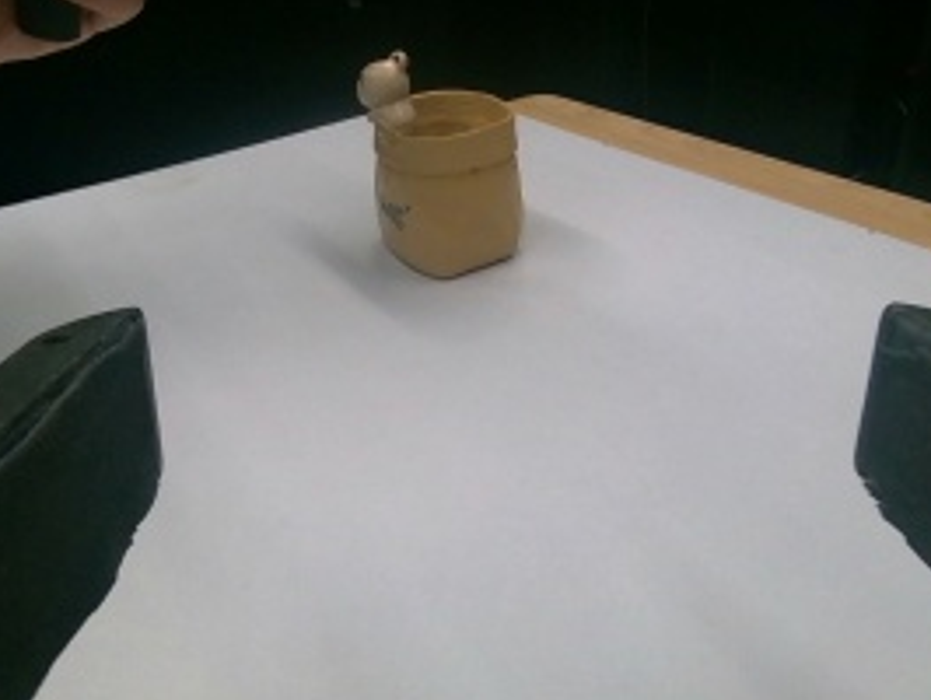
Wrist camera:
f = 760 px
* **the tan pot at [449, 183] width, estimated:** 7.0 centimeters
